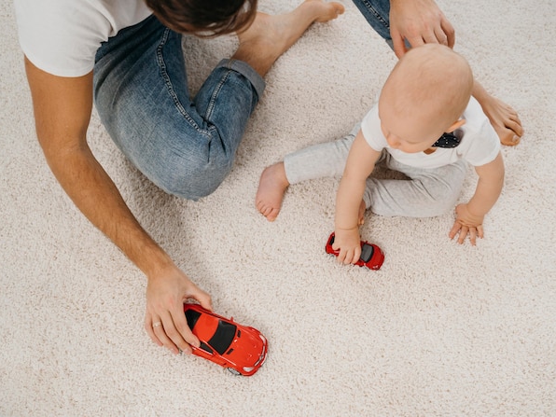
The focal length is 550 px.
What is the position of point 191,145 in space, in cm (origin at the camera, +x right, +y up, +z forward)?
(-16, 12, 104)

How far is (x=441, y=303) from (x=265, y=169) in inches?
18.6

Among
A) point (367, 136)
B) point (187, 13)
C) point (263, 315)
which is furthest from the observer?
point (263, 315)

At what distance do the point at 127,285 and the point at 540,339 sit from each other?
0.85 m

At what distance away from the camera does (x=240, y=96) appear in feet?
3.71

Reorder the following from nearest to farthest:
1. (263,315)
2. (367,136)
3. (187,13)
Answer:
(187,13) < (367,136) < (263,315)

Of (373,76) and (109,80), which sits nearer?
(109,80)

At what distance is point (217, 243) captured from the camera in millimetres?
1184

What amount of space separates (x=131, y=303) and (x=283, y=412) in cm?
38

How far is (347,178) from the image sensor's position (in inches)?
40.1

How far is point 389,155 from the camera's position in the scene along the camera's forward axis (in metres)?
1.18

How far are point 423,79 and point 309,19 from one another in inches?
24.6

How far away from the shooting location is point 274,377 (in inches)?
42.7

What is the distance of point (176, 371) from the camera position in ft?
3.60

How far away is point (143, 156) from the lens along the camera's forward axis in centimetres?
107

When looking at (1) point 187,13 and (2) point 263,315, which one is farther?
(2) point 263,315

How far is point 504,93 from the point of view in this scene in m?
1.26

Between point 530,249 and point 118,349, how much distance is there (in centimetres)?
88

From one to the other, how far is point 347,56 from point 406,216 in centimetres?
42

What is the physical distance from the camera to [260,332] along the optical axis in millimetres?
1112

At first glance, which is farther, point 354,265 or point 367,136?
point 354,265

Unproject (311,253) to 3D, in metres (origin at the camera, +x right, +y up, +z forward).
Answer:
(0.07, -0.10, 1.17)

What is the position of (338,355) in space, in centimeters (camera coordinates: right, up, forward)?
(12, -29, 109)
